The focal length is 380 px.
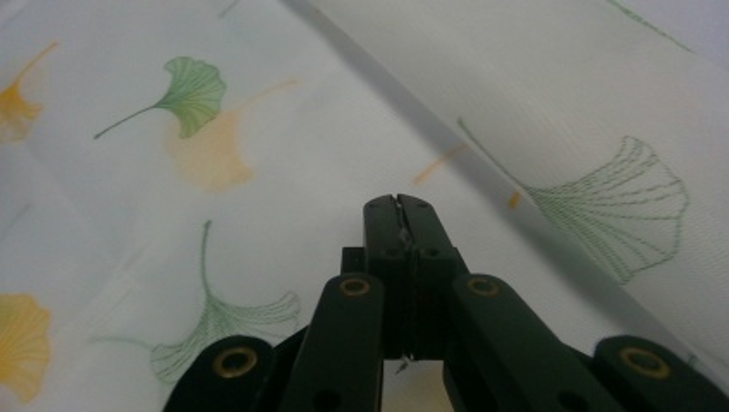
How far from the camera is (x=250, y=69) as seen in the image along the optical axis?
6.68 inches

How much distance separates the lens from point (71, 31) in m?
0.204

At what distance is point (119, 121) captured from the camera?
0.564ft

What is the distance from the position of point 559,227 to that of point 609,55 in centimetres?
7.3

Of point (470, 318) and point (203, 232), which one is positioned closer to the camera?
point (470, 318)

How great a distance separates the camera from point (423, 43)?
158mm

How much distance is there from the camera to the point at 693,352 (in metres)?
0.099

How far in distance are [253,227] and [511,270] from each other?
0.090m

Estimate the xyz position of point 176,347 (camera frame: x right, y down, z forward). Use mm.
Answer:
(-64, 48, 126)

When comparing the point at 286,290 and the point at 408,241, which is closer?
the point at 408,241

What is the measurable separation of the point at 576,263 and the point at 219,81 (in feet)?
0.529

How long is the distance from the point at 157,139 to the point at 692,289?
199 millimetres

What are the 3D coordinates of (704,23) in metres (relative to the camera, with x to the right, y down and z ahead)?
(0.126, -0.067, 0.138)

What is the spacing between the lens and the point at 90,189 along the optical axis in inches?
6.29

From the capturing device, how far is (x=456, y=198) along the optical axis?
0.424 ft

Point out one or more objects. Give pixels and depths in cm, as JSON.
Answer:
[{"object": "white cloth", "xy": [284, 163], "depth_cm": 14.7}]

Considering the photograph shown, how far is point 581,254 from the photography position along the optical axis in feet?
0.380

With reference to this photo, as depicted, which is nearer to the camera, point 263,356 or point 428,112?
point 263,356
